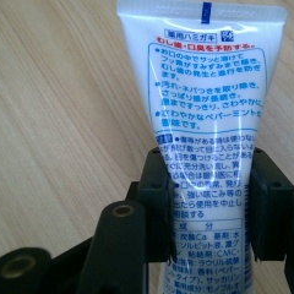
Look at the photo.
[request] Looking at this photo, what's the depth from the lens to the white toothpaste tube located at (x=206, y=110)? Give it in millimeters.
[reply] The white toothpaste tube located at (x=206, y=110) sits about 79 mm away.
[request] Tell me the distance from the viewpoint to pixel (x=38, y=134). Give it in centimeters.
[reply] Depth: 15.0 cm.
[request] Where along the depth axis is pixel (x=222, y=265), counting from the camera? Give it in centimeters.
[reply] Approximately 8.0 cm.
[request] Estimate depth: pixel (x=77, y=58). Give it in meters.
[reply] The depth is 0.154 m.
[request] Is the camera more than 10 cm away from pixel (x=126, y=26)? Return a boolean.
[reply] False
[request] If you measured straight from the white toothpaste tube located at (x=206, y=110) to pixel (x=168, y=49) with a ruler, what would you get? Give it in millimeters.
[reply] 22 mm
